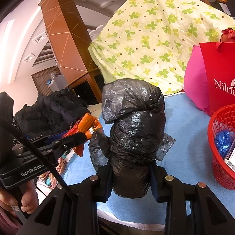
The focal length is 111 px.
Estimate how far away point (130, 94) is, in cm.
8.3
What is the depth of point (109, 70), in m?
1.02
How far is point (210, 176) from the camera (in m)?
0.23
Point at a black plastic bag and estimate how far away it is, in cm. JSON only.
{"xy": [134, 137], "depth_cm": 8.4}
